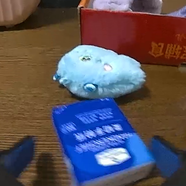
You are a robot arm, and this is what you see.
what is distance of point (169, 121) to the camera 201 millimetres
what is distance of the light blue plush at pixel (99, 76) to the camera 201 millimetres
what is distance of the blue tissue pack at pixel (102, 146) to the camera 146 millimetres
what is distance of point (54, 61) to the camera 286 millimetres
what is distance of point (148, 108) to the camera 215 millimetres
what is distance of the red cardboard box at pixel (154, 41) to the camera 259 millimetres
